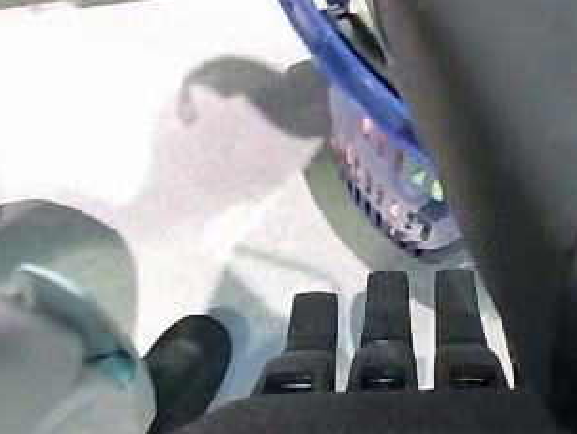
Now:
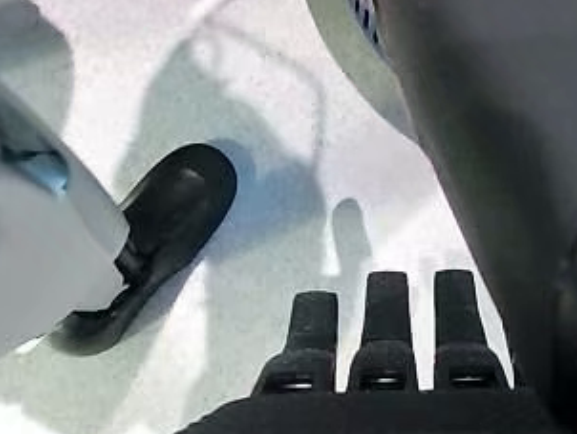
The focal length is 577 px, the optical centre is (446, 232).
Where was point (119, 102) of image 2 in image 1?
[131, 284]
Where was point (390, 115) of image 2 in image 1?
hidden
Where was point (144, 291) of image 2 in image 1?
out of view
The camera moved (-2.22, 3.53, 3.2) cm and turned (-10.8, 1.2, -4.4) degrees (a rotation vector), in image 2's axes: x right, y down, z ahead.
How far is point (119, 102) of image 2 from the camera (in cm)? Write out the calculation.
Match in image 1: (131, 284)
Lens distortion: small
With the camera's turn undone = (131, 284) rotated by (10.8, -1.2, 4.4) degrees = (115, 150)
Shift in y = 150 - 102 = 48 px
Pixels from centre = 150 - 232 = -82 px
Depth = (focal length × move down - pixels from centre × move ahead) / shift = (577 × 3.53 - (-82) × 3.2) / 48 = (2036.81 - (-262.4)) / 48 = 2299.21 / 48 = 47.9 cm
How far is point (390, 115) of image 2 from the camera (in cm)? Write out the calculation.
Match in image 1: hidden, so can't triangulate
Depth ≈ 53.6 cm
